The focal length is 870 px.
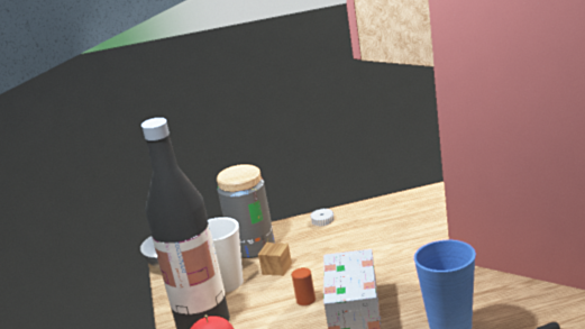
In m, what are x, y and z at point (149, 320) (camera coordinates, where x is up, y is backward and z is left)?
(-0.479, -2.689, 0.436)

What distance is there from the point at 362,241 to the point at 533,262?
0.944ft

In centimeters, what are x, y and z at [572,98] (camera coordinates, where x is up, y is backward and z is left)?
(8.1, -104.1, -33.8)

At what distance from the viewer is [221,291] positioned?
1194 mm

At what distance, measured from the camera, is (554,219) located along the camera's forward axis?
3.699 feet

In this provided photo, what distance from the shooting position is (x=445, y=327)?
3.528 ft

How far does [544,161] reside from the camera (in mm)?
1101

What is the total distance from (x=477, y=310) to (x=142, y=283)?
192.0cm

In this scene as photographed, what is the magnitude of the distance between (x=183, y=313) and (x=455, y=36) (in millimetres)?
512

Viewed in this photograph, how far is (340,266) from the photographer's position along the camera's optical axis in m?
1.168

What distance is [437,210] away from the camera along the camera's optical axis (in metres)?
1.411

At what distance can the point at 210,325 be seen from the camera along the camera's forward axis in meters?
1.107

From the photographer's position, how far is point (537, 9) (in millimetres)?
1023
